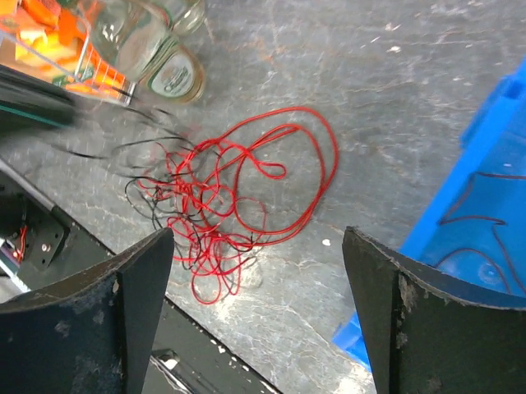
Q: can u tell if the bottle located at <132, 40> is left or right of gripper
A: Left.
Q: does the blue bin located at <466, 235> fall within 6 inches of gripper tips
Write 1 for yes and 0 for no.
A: 0
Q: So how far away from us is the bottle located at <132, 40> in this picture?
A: 11.2 inches.
